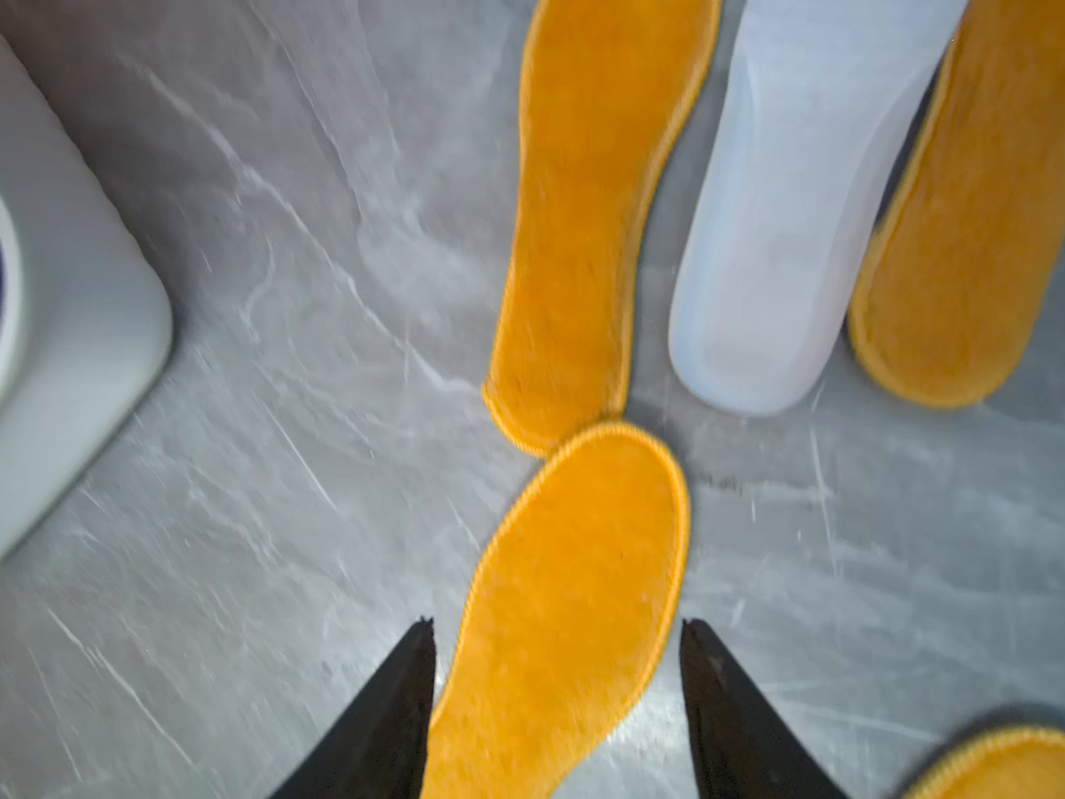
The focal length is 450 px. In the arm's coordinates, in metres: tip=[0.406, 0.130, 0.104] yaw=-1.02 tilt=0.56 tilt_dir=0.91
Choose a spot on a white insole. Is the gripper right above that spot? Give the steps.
White insole: at (831, 62)
Spot straight below the gripper: (607, 538)
Offset right in the picture ≈ 0.084 m
Offset up in the picture ≈ 0.170 m
Picture right, in the arm's axes = (cos(yaw), sin(yaw)) = (cos(-1.02), sin(-1.02)) = (0.523, -0.852)
Picture up, in the arm's axes = (-sin(yaw), cos(yaw)) = (0.852, 0.523)
Move = offset right × picture right + offset up × picture up = 0.084 × (0.523, -0.852) + 0.170 × (0.852, 0.523) = (0.189, 0.017) m
New position = tip + move = (0.406, 0.130) + (0.189, 0.017) = (0.595, 0.147) m
Distance to move = √(0.189² + 0.017²) = 0.190 m
Lined up (within 0.02 m)? 0.190 ≥ 0.02, so no
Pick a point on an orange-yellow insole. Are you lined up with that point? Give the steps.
Orange-yellow insole: at (578, 580)
Spot straight below the gripper: (607, 538)
Offset right in the picture ≈ -0.013 m
Offset up in the picture ≈ -0.017 m
Picture right, in the arm's axes = (cos(yaw), sin(yaw)) = (cos(-1.02), sin(-1.02)) = (0.523, -0.852)
Picture up, in the arm's axes = (-sin(yaw), cos(yaw)) = (0.852, 0.523)
Move = offset right × picture right + offset up × picture up = -0.013 × (0.523, -0.852) + (-0.017) × (0.852, 0.523) = (-0.021, 0.002) m
New position = tip + move = (0.406, 0.130) + (-0.021, 0.002) = (0.385, 0.132) m
Distance to move = √((-0.021)² + 0.002²) = 0.021 m
Lined up (within 0.02 m)? 0.021 ≥ 0.02, so no
